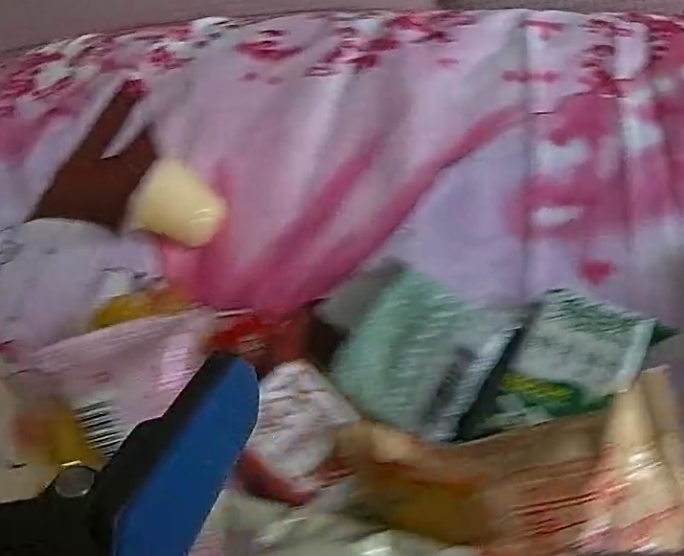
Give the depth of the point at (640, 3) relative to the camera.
Around 12.7 inches.
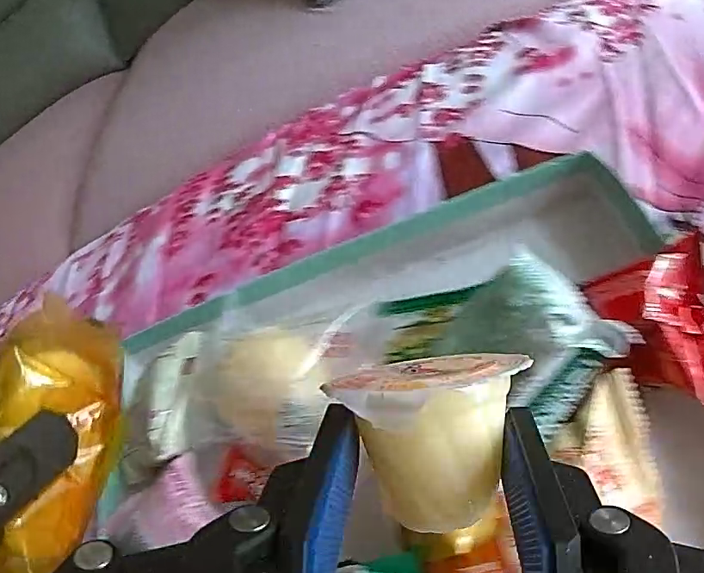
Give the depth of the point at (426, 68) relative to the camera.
Around 15.0 inches.
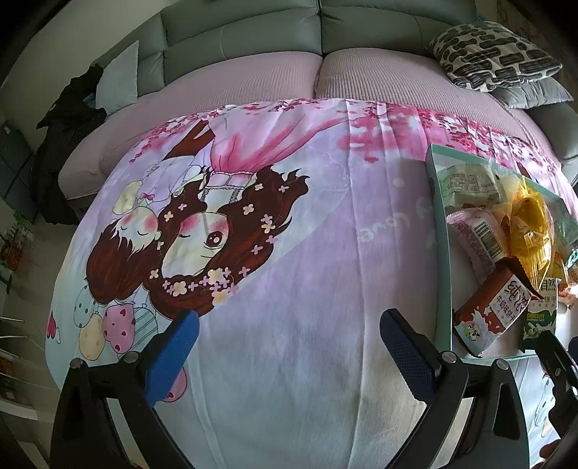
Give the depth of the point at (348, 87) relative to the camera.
Around 14.4 inches.
